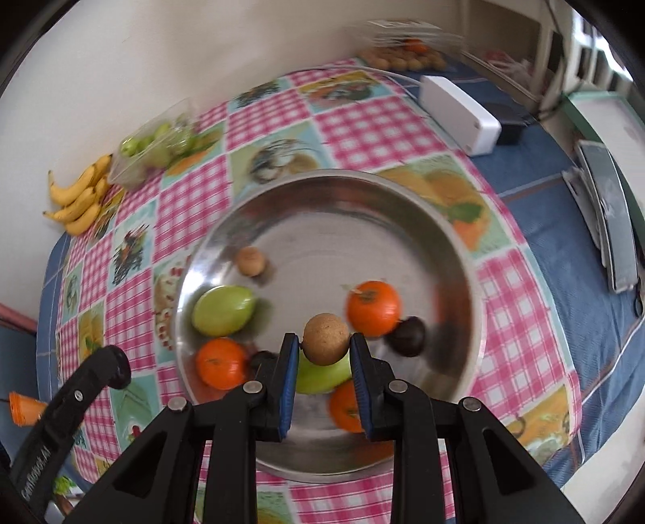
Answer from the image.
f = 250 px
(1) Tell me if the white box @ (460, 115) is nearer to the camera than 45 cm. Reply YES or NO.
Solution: YES
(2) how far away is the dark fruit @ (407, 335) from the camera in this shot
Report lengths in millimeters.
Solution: 151 mm
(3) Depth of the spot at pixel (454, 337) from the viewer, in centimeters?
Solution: 14.6 cm
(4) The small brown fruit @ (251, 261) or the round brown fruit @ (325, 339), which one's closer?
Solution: the round brown fruit
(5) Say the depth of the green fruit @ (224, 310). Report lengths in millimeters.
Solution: 175 mm
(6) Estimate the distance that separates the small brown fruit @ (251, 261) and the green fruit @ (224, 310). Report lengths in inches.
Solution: 1.8 in
